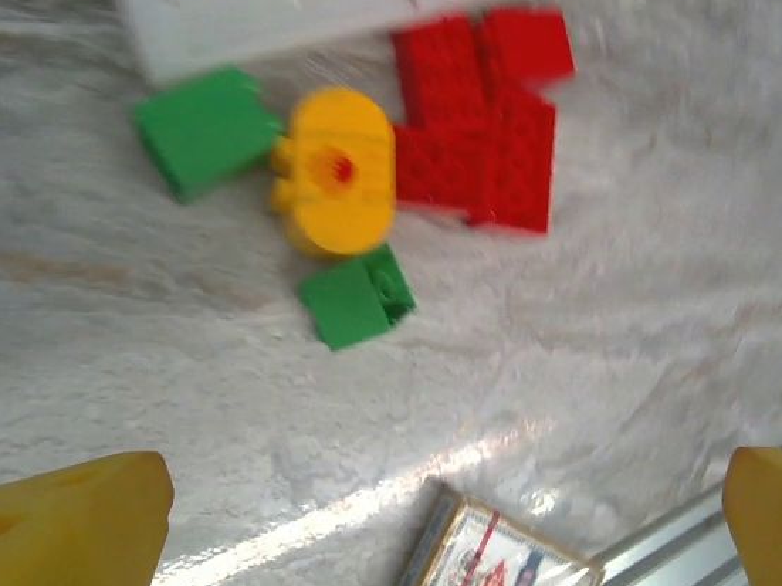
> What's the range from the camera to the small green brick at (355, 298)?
around 21.3 centimeters
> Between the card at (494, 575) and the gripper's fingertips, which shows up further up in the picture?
the gripper's fingertips
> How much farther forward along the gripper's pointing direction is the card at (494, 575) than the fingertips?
around 8.9 centimeters
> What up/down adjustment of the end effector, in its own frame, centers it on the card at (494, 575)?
14.7 centimeters down
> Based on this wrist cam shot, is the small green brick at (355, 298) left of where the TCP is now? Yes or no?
yes
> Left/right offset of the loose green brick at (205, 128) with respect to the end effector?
8.2 centimeters left
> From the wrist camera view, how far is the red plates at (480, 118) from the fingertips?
around 18.9 centimeters
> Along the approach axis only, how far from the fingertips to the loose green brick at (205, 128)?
around 12.3 centimeters
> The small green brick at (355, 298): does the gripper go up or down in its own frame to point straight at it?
down
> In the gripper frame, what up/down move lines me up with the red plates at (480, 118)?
2.7 centimeters up
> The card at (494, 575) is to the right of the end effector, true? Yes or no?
yes
